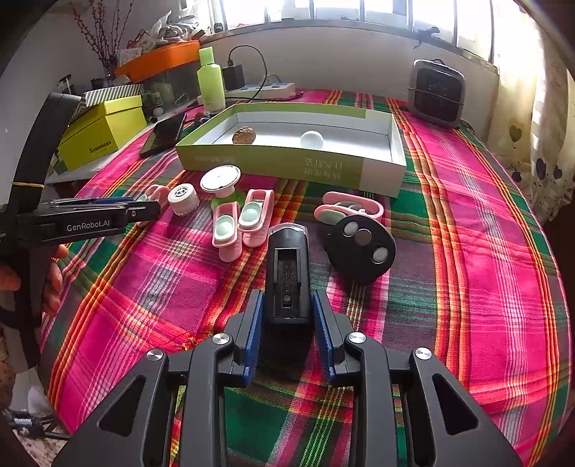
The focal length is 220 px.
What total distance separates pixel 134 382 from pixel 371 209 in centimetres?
16.9

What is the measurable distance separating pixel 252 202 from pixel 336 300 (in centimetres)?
8.8

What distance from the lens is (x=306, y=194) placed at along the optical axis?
0.628 ft

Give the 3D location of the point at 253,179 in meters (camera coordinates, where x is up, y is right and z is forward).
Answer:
(0.062, -0.032, 0.213)

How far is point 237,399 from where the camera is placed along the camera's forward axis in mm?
93

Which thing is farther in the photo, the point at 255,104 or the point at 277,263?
the point at 255,104

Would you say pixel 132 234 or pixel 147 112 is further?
pixel 147 112

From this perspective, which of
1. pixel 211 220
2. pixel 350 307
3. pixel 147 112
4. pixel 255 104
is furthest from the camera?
pixel 147 112

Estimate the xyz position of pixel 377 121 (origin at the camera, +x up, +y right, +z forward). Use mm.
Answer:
(164, 125, 253)

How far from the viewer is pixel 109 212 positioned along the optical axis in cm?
11.0

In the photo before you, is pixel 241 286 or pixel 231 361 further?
pixel 241 286

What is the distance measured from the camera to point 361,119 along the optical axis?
10.24 inches

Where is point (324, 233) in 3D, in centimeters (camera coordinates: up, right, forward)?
(0.6, 2.8, 16.2)

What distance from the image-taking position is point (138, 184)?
0.244 m

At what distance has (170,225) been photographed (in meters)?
0.182

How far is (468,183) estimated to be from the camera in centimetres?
19.6

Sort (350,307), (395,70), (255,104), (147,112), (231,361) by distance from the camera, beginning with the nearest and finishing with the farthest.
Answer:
(231,361) → (350,307) → (255,104) → (395,70) → (147,112)

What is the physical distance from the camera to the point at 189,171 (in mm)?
239

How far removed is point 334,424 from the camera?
0.264 ft

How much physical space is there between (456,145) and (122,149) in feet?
2.202

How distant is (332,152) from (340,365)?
0.515 feet

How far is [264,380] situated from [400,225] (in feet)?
0.483

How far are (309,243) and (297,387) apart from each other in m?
0.097
